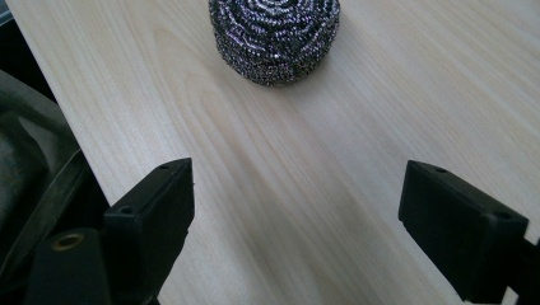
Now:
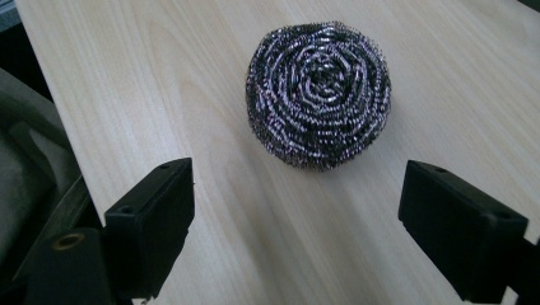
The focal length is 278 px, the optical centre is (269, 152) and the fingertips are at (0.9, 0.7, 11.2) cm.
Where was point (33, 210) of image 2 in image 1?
[26, 189]
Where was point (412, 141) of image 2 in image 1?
[372, 56]
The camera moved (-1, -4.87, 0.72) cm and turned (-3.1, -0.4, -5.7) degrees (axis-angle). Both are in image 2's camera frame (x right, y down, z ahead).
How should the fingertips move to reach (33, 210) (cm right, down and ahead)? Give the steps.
Same point in image 1: (26, 189)
Lens distortion: small
Corrected for the turn = (26, 189) rotated by (3.1, 0.4, 5.7) degrees = (29, 150)
Disparity in y = 150 - 210 = -60 px
Pixels from centre = 150 - 152 = -2 px
Depth = (focal length × move down - pixels from centre × move ahead) / disparity = (278 × (-4.87) - (-2) × 0.72) / (-60) = (-1353.86 - (-1.44)) / (-60) = -1352.42 / (-60) = 22.5 cm
Right of the camera ≈ -19.3 cm
Down from the camera ≈ 4.8 cm
From the fingertips = (right, down, depth) - fingertips = (-19.3, 4.8, 22.5) - (0.9, 0.7, 11.2) = (-20.2, 4.1, 11.3) cm
Would closing now pinch that exact spot? no
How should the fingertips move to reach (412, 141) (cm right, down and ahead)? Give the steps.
Same point in image 1: (372, 56)
Lens distortion: small
Corrected for the turn = (372, 56) rotated by (3.1, 0.4, 5.7) degrees = (386, 50)
Disparity in y = 50 - 141 = -91 px
Pixels from centre = 50 - 152 = -102 px
Depth = (focal length × move down - pixels from centre × move ahead) / disparity = (278 × (-4.87) - (-102) × 0.72) / (-91) = (-1353.86 - (-73.44)) / (-91) = -1280.42 / (-91) = 14.1 cm
Right of the camera = (x - centre x) × depth / focal length = (412 - 269) × 14.1 / 278 = 7.3 cm
Down from the camera = (y - centre y) × depth / focal length = (141 - 152) × 14.1 / 278 = -0.6 cm
From the fingertips = (right, down, depth) - fingertips = (7.3, -0.6, 14.1) - (0.9, 0.7, 11.2) = (6.4, -1.3, 2.9) cm
Would closing now pinch that exact spot? no
